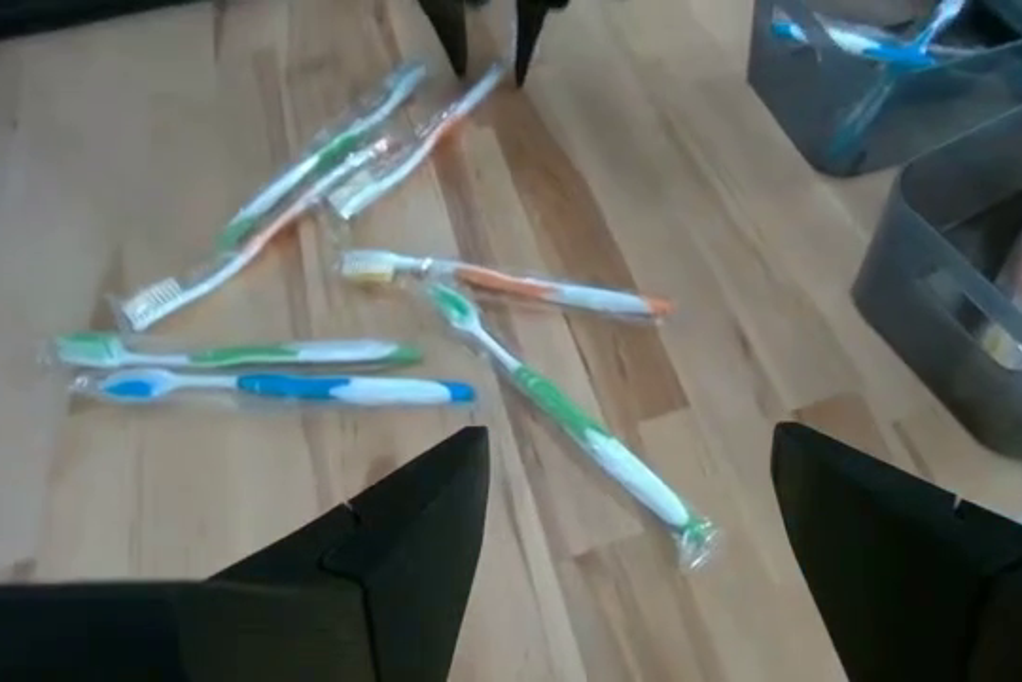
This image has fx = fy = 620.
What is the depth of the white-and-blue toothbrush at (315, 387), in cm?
33.2
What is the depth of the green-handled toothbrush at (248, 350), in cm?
33.4
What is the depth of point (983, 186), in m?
0.335
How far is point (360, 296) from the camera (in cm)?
34.7
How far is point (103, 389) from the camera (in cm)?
31.7
